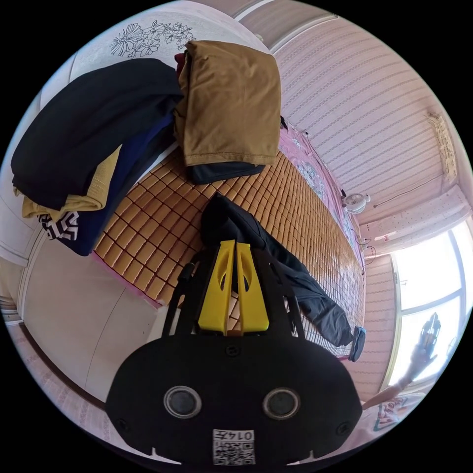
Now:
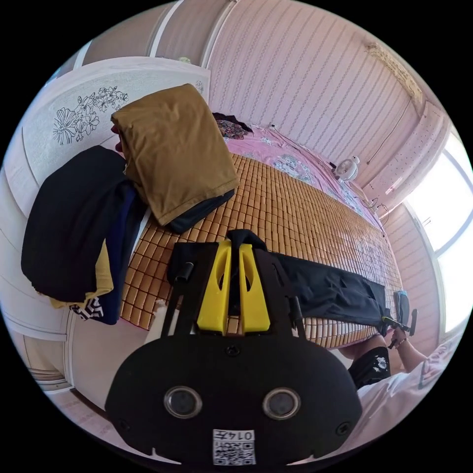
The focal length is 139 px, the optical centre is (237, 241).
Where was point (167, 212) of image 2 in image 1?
[198, 153]
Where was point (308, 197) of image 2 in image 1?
[316, 209]
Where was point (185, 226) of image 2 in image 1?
[205, 178]
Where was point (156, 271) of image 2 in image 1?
[156, 212]
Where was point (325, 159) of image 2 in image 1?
[339, 185]
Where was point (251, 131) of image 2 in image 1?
[286, 128]
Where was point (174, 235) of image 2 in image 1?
[189, 183]
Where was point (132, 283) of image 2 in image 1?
[122, 216]
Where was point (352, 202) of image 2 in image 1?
[348, 232]
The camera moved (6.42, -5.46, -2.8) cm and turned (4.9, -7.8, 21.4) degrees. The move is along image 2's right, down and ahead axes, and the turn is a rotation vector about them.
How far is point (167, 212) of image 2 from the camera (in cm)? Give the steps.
In image 1: (198, 153)
Lens distortion: too large to triangulate
Depth by eye: about 30.2 cm
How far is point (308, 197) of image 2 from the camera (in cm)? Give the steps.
In image 1: (316, 209)
Lens distortion: too large to triangulate
Depth by eye: about 71.2 cm
